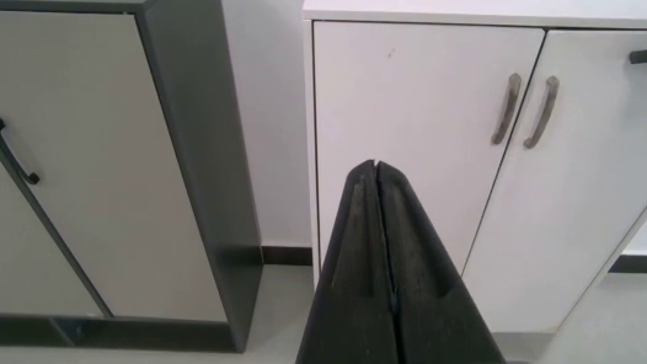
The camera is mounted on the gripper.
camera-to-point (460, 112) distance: 0.46 meters
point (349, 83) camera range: 0.45 meters
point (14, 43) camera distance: 0.45 meters
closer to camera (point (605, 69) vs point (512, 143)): Point (605, 69)
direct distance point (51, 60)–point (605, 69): 0.59 meters
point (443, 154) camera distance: 0.50 meters
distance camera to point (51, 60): 0.46 meters
